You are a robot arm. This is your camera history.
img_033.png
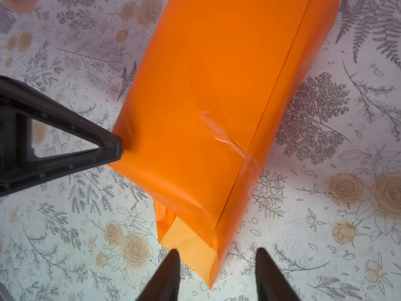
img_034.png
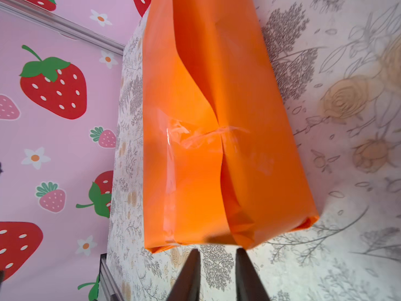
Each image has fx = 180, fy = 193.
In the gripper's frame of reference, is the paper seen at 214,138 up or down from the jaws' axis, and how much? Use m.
up 0.049

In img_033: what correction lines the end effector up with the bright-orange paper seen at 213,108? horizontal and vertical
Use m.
left 0.001; up 0.055

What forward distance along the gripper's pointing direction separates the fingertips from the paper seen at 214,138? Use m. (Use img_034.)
0.036

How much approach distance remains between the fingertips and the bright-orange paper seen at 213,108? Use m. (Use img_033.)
0.076

